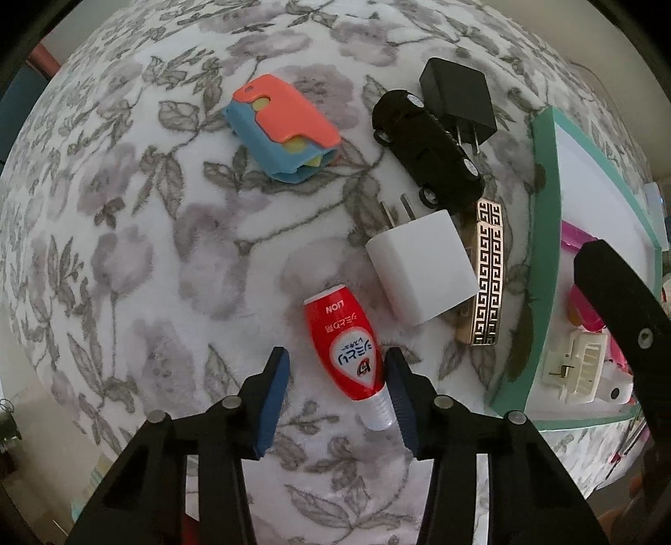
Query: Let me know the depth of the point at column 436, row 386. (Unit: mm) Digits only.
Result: 133
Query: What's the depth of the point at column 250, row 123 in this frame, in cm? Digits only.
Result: 10.8
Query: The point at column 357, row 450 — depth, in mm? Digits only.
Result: 130
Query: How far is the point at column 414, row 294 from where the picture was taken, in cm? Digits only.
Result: 11.2
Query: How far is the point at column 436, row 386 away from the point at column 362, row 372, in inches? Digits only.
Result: 2.1
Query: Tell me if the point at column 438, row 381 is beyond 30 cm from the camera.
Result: nope
